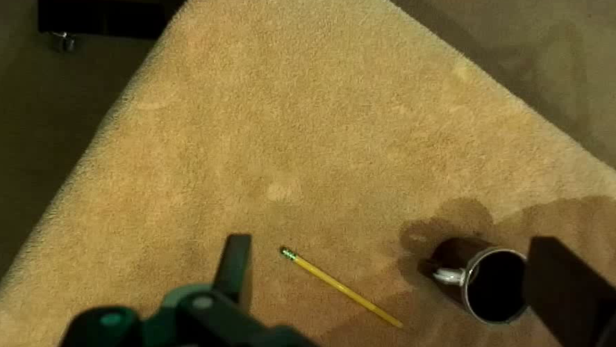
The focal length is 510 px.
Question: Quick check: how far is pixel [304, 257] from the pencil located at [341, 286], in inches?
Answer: Roughly 1.9 in.

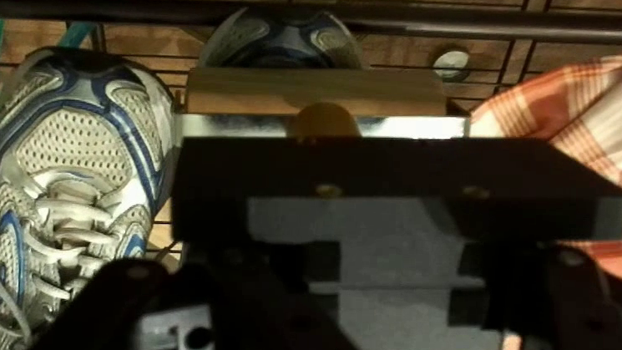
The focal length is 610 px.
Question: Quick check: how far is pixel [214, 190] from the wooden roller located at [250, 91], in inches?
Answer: Roughly 3.6 in.

